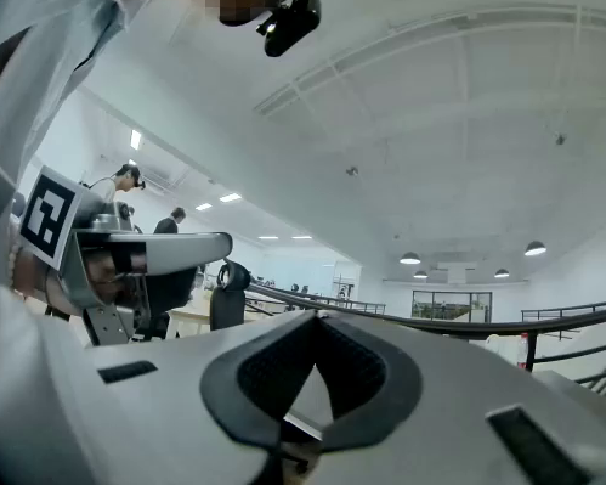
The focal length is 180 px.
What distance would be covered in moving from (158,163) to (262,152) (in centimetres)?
429.0

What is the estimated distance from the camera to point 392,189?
353.2 cm

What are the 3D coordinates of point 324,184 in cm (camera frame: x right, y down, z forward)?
(44.6, -119.9, 360.6)

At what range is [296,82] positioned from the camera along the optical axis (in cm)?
175.0

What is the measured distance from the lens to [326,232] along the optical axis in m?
4.048

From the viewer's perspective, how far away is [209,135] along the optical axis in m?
2.136

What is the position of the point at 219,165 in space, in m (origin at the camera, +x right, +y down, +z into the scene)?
(-1.211, -1.061, 2.350)

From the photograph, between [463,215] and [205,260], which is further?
[463,215]

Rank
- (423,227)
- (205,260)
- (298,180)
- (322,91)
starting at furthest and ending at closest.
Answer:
(423,227)
(298,180)
(322,91)
(205,260)

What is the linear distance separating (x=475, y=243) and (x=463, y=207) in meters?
2.240

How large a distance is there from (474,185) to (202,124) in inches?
192.53

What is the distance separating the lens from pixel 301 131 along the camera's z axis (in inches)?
106.37

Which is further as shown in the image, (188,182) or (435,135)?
(188,182)

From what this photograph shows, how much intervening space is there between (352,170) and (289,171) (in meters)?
1.151

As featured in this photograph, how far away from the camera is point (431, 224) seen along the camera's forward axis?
4.244 meters

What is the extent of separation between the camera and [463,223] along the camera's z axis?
373.8cm

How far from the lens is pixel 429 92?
1.538 m

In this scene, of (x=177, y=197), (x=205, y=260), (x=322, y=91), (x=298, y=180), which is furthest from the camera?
(x=177, y=197)

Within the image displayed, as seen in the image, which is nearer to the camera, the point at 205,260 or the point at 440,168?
the point at 205,260

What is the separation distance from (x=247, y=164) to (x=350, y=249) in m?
3.357

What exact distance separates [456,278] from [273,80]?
23.755 ft

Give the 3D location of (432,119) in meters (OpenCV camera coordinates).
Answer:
(1.841, -1.699, 1.869)

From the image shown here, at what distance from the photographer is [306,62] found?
59.85 inches
